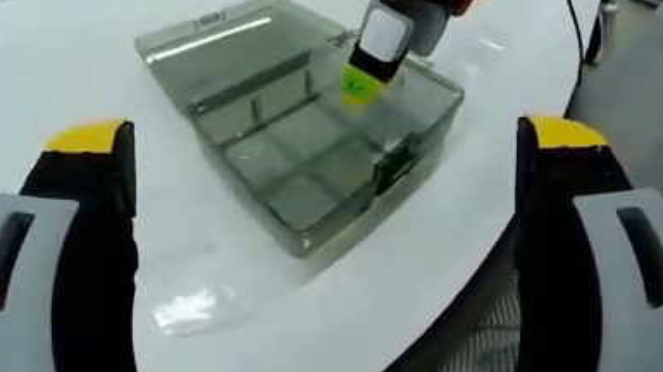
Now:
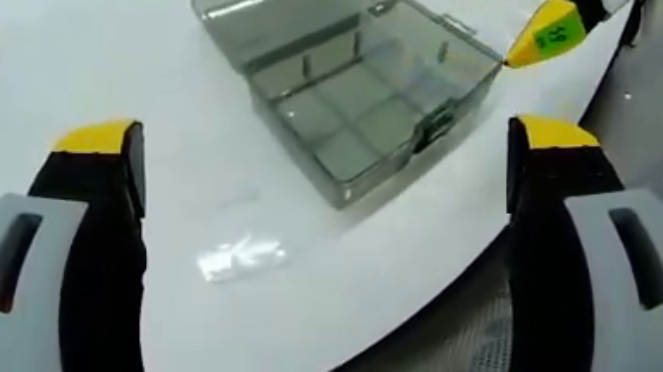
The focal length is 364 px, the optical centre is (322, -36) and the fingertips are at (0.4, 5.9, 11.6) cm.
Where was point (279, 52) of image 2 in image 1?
[227, 94]
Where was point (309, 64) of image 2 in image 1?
[258, 106]
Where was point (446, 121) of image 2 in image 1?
[409, 159]
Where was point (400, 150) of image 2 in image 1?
[361, 193]
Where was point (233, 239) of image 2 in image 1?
[189, 292]
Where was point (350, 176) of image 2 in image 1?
[308, 224]
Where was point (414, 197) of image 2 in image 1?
[377, 243]
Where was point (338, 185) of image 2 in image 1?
[295, 234]
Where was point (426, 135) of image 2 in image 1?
[387, 175]
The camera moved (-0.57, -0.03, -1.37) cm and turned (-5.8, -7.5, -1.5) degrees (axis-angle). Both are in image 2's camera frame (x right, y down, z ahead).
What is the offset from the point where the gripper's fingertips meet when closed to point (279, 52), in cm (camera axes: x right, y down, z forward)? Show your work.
Match in image 1: (227, 94)
Lens distortion: small
Corrected for the turn = (227, 94) rotated by (5.8, 7.5, 1.5) degrees = (276, 49)
Shift in x = 276 − 279 = -3 px, too small to triangulate
Depth by eye ≈ 26.3 cm
Right of the camera ≈ -3.2 cm
Down from the camera ≈ 6.5 cm
From the fingertips = (right, down, depth) − fingertips = (-3.2, 6.5, 26.3) − (0.4, 5.9, 11.6) = (-3.6, 0.6, 14.7) cm
Between the fingers? no
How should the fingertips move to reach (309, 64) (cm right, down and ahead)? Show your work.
Match in image 1: (258, 106)
Lens distortion: small
Corrected for the turn = (258, 106) rotated by (5.8, 7.5, 1.5) degrees = (305, 62)
Shift in x = 305 − 309 = -4 px, too small to triangulate
Depth by eye ≈ 28.1 cm
Right of the camera ≈ -1.1 cm
Down from the camera ≈ 8.0 cm
From the fingertips = (right, down, depth) − fingertips = (-1.1, 8.0, 28.1) − (0.4, 5.9, 11.6) = (-1.5, 2.1, 16.5) cm
Between the fingers? no
